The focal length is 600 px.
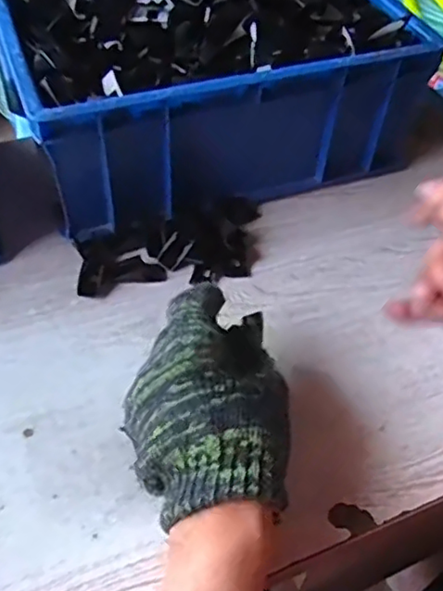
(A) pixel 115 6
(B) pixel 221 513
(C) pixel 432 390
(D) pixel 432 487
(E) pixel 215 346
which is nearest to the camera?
(B) pixel 221 513

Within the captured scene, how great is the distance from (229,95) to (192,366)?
0.755ft

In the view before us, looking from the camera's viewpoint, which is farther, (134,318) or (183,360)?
(134,318)

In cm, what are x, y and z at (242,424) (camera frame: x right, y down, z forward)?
(1.1, 6.8, 31.7)

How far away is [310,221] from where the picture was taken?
53.5 centimetres

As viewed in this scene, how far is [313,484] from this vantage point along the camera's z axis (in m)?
0.374

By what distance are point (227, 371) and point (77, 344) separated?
0.157 metres

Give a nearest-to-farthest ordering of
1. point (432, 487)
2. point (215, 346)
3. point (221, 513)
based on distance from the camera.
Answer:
point (221, 513) → point (215, 346) → point (432, 487)

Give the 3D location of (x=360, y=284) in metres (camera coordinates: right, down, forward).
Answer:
(0.112, -0.009, 0.486)

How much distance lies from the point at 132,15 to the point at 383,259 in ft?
0.986

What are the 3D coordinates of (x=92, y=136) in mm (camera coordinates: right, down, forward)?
(-93, -114, 432)

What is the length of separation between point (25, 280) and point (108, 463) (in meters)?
0.174

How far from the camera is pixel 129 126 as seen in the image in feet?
1.475

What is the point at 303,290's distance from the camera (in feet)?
1.577

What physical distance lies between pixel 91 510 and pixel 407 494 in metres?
0.194

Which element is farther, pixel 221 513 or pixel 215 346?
pixel 215 346

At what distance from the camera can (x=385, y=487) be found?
1.237ft

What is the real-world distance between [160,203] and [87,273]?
8.6 centimetres

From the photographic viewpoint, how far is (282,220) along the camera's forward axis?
1.745 ft

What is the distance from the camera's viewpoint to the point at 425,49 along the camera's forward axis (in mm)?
482

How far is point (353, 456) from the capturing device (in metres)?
0.391

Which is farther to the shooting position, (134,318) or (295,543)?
(134,318)

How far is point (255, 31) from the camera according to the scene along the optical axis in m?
0.497
